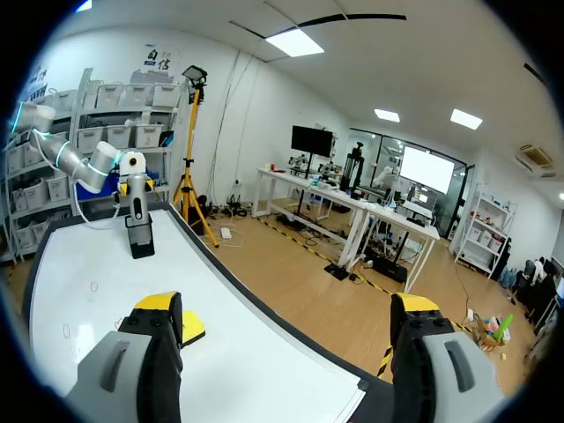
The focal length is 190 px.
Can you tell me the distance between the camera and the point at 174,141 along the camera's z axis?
6.292ft

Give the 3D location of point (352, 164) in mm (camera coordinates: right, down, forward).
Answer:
(1456, -1124, 3790)

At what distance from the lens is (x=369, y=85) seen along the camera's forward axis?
2587 mm

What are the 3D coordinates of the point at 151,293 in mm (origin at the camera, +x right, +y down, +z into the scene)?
(-287, 166, 291)

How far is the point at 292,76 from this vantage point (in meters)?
2.978

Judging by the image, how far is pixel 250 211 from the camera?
9.791 feet

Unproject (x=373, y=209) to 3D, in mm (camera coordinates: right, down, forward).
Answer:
(822, -60, 1630)

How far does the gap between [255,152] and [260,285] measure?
2329mm

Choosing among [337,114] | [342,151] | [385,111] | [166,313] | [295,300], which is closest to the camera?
[166,313]

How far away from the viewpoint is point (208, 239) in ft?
6.368

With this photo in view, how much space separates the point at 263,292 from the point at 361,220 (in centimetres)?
114.5

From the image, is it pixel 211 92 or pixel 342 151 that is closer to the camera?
pixel 211 92

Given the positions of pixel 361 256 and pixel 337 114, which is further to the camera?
pixel 337 114

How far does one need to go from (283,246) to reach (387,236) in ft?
5.518

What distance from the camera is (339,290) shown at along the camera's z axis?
1585mm

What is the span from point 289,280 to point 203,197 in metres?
1.314

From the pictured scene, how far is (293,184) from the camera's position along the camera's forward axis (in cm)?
218.6

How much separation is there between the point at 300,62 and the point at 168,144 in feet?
8.459

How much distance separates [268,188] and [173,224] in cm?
294.3

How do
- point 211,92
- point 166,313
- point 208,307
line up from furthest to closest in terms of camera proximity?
point 211,92 → point 208,307 → point 166,313

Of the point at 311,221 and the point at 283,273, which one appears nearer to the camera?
the point at 283,273

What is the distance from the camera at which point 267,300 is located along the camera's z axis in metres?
1.337

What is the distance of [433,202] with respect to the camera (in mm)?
1561
